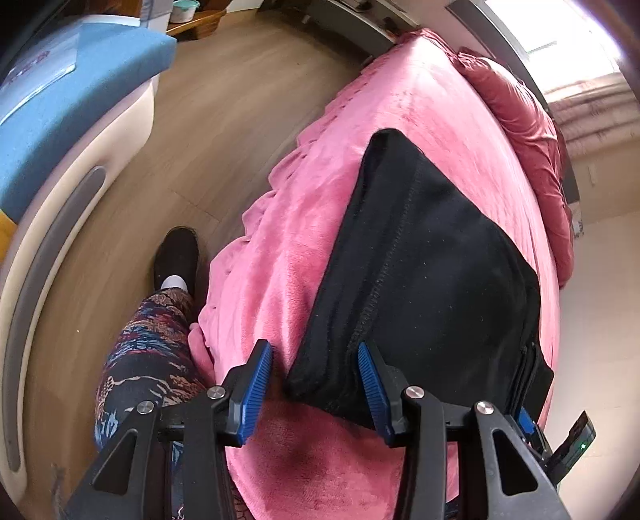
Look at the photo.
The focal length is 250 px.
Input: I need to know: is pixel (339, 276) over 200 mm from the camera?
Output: no
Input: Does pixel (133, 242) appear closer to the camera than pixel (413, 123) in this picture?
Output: no
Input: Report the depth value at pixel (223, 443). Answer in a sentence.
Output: The distance between the lens and pixel (223, 443) is 62 mm.
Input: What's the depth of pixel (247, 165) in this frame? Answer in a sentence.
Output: In camera coordinates, pixel (247, 165) has a depth of 616 mm.
